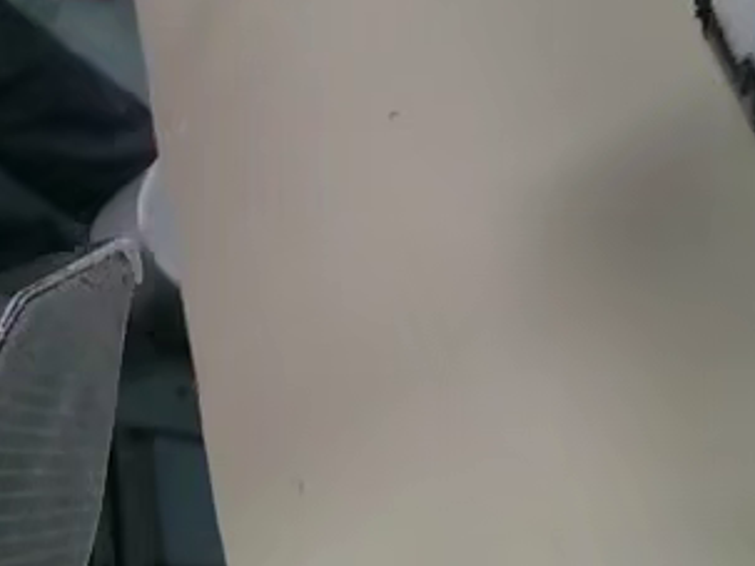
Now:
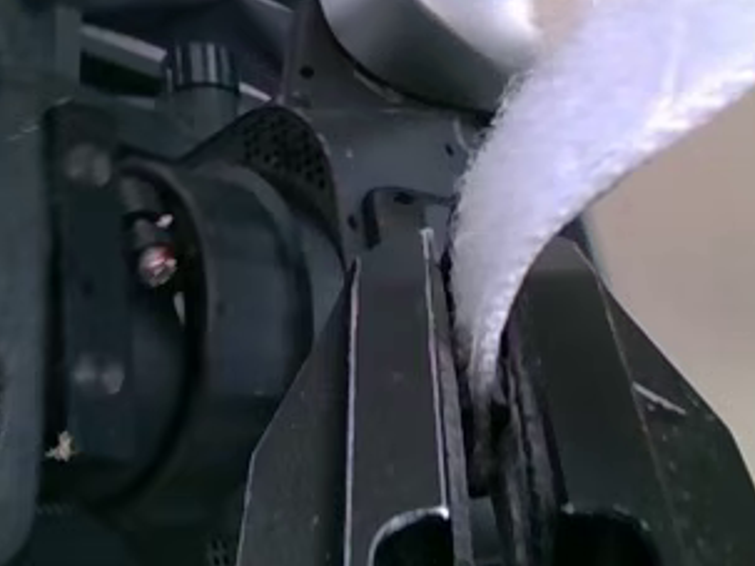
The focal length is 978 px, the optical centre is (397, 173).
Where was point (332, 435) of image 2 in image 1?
on the gripper
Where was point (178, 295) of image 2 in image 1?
out of view
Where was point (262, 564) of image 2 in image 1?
on the gripper
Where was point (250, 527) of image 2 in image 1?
on the gripper
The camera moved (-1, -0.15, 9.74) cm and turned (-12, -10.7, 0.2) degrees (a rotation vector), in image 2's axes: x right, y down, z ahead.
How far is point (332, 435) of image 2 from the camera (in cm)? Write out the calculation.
In image 1: it moves with the camera, so can't triangulate
Estimated depth ≈ 6.9 cm
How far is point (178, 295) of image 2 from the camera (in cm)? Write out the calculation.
In image 1: out of view, so can't triangulate
Estimated depth ≈ 14.7 cm
